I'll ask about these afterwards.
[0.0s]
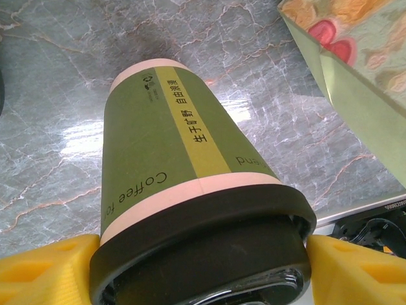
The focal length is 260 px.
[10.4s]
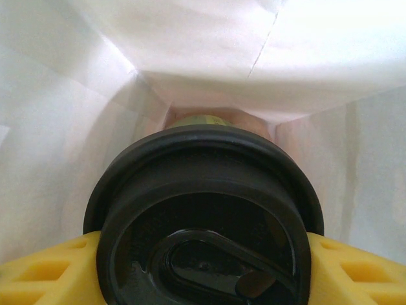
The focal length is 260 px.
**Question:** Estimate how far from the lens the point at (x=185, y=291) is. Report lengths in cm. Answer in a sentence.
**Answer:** I'd say 8.4 cm.

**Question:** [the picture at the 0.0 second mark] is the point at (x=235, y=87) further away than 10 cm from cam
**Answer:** yes

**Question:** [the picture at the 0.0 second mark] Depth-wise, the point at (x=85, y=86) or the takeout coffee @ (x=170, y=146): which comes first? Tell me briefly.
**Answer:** Going with the takeout coffee @ (x=170, y=146).

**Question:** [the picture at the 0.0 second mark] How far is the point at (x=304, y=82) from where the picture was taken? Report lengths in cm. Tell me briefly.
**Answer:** 21.7 cm from the camera.

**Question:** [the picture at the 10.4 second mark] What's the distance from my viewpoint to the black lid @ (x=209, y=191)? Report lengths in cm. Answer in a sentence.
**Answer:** That's 7.0 cm.

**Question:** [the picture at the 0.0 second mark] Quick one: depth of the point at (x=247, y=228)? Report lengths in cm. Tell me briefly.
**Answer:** 6.9 cm, roughly.

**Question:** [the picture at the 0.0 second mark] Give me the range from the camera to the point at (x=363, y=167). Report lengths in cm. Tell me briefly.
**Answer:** 30.5 cm or so.

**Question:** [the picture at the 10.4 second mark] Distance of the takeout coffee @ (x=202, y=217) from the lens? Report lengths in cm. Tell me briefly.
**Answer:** Depth: 7.7 cm.

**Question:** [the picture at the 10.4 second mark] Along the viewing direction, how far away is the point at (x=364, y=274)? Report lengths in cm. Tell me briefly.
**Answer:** Around 7.1 cm.

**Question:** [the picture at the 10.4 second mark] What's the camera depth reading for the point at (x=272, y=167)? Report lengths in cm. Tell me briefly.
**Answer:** Around 8.7 cm.

